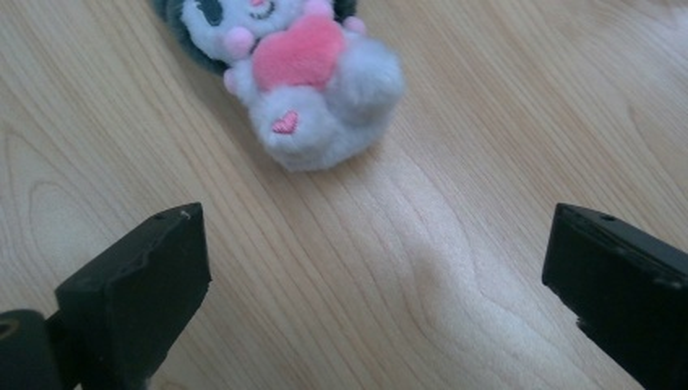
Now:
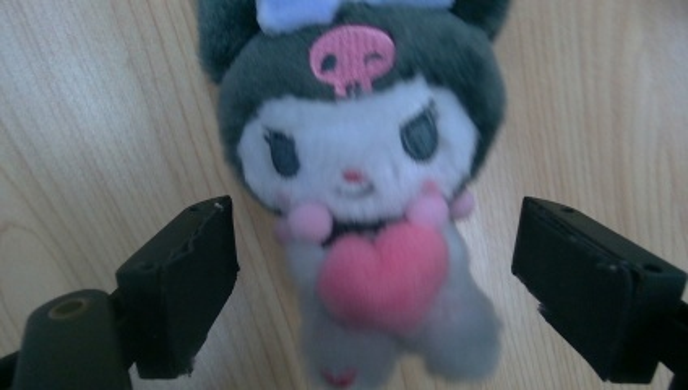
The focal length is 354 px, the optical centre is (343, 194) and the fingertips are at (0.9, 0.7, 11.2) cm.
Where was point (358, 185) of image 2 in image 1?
[264, 6]
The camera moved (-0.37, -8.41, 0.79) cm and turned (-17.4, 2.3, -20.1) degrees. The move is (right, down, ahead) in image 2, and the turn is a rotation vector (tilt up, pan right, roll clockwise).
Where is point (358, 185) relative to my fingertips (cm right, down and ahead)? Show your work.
In image 1: (264, 6)
Lens distortion: small
Without the rotation = (264, 6) rotated by (17.4, -2.3, 20.1) degrees = (337, -190)
Parallax in y = -190 - 185 = -375 px
Pixels from centre = -190 - 194 = -384 px
Depth = (focal length × move down - pixels from centre × move ahead) / parallax = (354 × (-8.41) - (-384) × 0.79) / (-375) = (-2977.14 - (-303.36)) / (-375) = -2673.78 / (-375) = 7.1 cm
Right of the camera = (x - centre x) × depth / focal length = (358 - 343) × 7.1 / 354 = 0.3 cm
Down from the camera = (y - centre y) × depth / focal length = (185 - 194) × 7.1 / 354 = -0.2 cm
Offset = (right, down, depth) - fingertips = (0.3, -0.2, 7.1) - (0.9, 0.7, 11.2) = (-0.6, -0.9, -4.1) cm
Is that point where the fingertips would close? no
